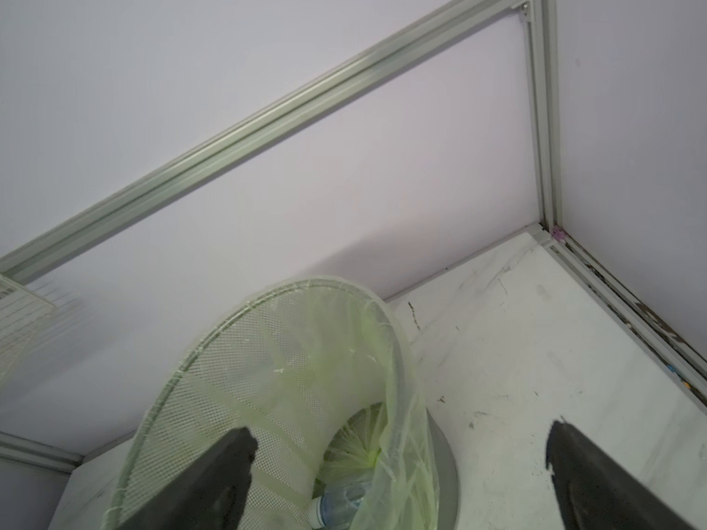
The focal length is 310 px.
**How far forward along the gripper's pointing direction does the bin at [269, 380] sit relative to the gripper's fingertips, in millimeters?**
223 mm

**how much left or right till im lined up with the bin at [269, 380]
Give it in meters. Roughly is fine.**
Left by 0.16 m

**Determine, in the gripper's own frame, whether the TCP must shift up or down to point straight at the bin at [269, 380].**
Down

